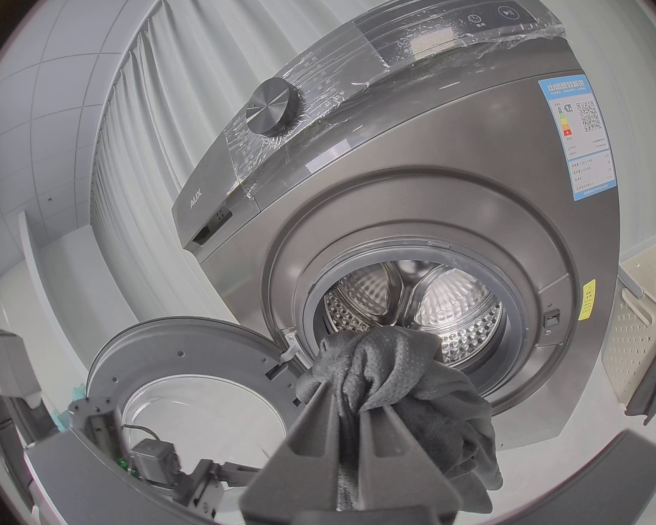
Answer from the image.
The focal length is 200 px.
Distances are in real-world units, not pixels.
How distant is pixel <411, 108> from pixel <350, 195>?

It comes to 0.098m.

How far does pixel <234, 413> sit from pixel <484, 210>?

0.446m or so.

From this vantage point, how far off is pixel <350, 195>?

Close to 0.198m.

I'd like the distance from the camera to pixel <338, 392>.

I'd say 0.068m.

